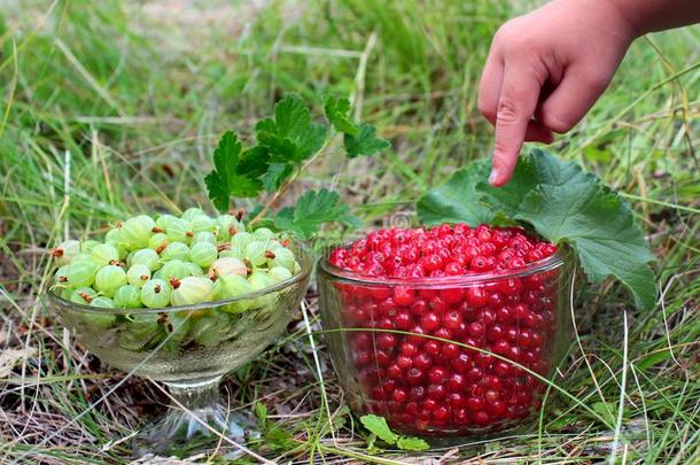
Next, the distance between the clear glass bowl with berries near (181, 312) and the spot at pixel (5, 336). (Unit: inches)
6.9

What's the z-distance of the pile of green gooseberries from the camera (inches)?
24.2

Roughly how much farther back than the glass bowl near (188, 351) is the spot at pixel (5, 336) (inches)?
4.5

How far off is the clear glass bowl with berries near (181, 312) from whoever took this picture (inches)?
23.5

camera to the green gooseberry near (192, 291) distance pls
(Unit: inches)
23.7

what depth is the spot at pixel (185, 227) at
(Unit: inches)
25.7

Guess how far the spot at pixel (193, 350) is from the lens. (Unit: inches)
24.2

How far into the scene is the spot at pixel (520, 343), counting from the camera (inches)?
24.9

